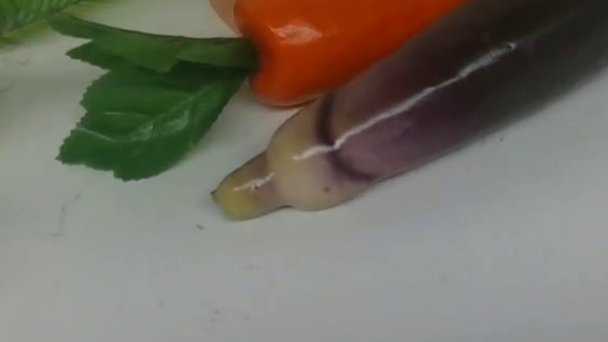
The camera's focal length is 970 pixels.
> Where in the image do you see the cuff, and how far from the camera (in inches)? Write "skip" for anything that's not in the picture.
skip
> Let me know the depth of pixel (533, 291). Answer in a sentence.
Measured from the camera, pixel (533, 291) is 10.4 inches away.
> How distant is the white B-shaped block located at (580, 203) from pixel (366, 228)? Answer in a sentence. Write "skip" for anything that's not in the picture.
skip
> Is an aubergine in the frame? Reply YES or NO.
YES.
